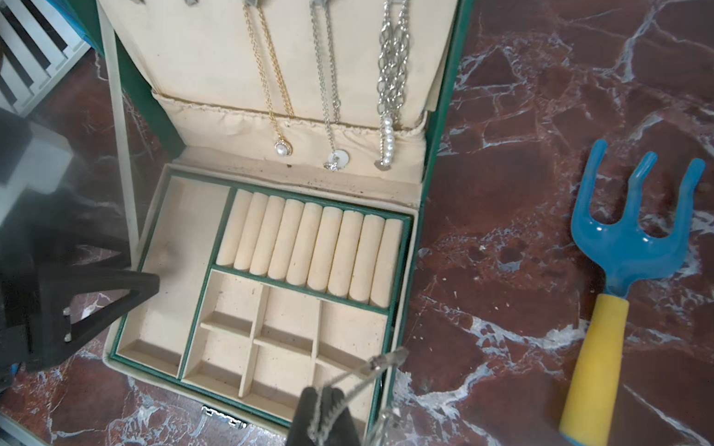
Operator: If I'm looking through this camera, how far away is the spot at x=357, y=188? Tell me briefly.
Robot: Depth: 249 millimeters.
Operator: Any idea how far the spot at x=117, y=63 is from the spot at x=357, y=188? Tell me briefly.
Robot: Somewhere around 193 millimeters.
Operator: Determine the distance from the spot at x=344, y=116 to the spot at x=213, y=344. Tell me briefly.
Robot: I get 200 millimeters.
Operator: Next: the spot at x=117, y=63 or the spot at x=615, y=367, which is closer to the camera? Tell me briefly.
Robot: Closer: the spot at x=117, y=63
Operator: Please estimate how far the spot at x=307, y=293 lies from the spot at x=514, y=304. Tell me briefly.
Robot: Somewhere around 172 millimeters.
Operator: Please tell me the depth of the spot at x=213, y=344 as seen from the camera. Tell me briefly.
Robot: Its depth is about 247 millimeters.
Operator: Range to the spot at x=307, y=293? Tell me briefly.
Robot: About 234 millimeters.
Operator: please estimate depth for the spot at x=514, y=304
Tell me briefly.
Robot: Roughly 275 millimeters.
